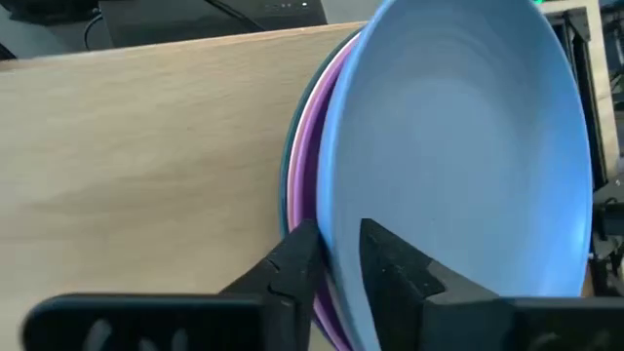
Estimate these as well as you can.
**Question:** For a straight-on approach to the blue plate seen at 458,136, what lateral and vertical repositioning does the gripper need first? Answer in millimeters. Number only. Positive means right and down.
**Answer:** (73, -16)

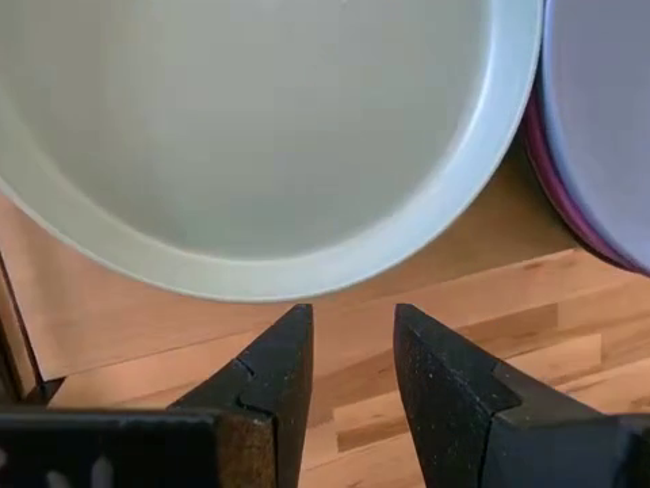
**Question:** For a straight-on approach to the pale sage plate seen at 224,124, what lateral and vertical repositioning does the gripper need first? Answer in millimeters. Number only. Positive means right and down.
**Answer:** (-46, -43)

